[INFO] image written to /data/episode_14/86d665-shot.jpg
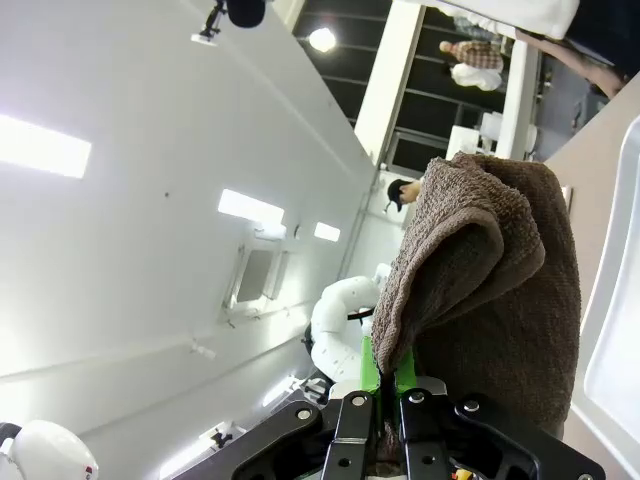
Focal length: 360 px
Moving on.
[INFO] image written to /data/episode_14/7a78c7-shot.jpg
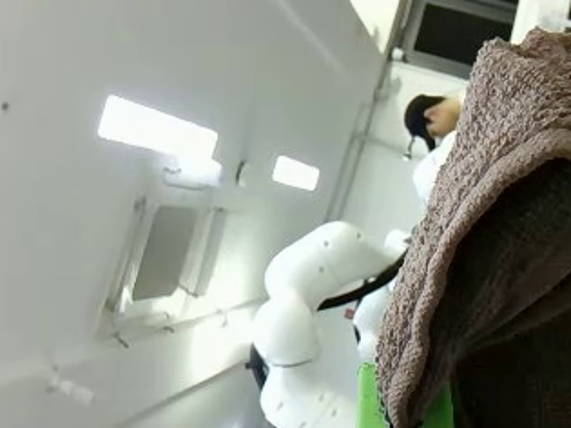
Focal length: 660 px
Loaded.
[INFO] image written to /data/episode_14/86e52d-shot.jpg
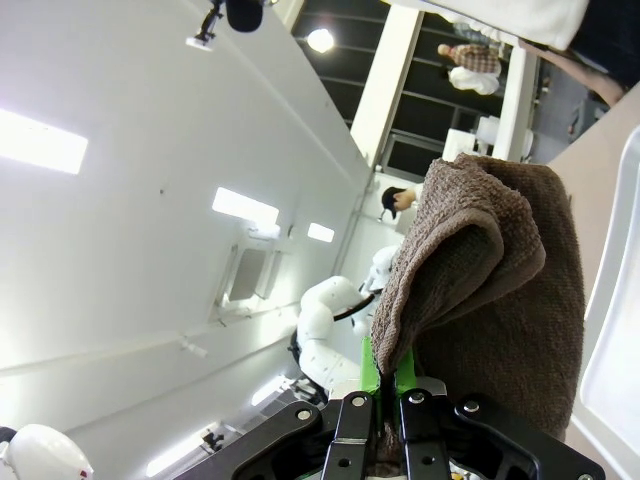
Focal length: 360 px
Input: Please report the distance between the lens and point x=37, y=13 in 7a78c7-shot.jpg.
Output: 2.09 meters
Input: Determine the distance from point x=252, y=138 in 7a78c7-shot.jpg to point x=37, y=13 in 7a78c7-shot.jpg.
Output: 2.04 meters
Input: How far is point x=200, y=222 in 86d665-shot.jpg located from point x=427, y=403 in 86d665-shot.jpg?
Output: 2.55 meters
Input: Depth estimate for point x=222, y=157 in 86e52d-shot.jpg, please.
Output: 2.55 meters
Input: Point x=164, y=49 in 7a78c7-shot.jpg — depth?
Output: 2.89 meters
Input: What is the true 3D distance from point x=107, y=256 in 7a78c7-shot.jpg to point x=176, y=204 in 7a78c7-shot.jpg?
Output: 0.57 meters
